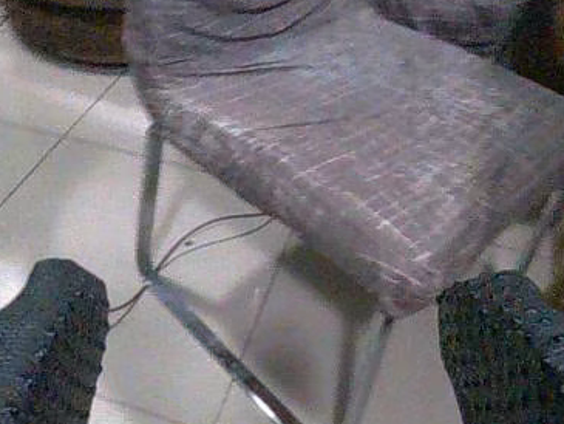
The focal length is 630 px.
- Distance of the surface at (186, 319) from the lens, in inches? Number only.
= 37.7
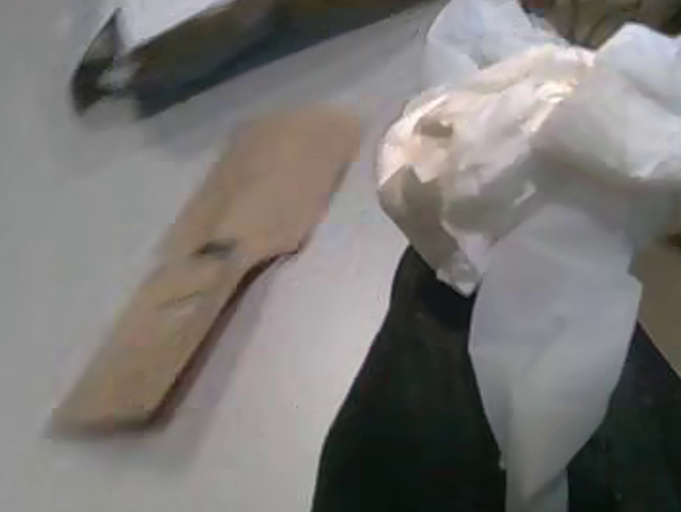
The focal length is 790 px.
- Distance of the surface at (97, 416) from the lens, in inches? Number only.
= 10.1
